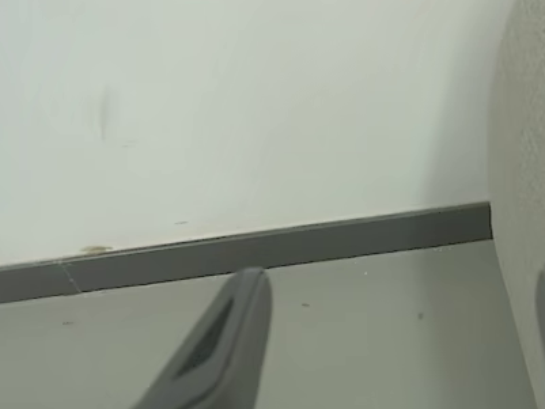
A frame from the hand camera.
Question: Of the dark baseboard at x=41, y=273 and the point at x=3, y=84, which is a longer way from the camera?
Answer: The dark baseboard at x=41, y=273 sits farther back.

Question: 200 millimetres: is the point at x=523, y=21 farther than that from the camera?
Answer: yep

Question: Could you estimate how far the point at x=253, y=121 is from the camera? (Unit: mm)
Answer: Estimated at 519 millimetres.

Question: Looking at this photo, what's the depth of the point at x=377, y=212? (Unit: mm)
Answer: Depth: 578 millimetres.

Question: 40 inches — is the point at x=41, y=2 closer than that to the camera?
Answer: yep

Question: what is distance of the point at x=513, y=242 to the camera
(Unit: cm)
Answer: Around 34.5 centimetres.

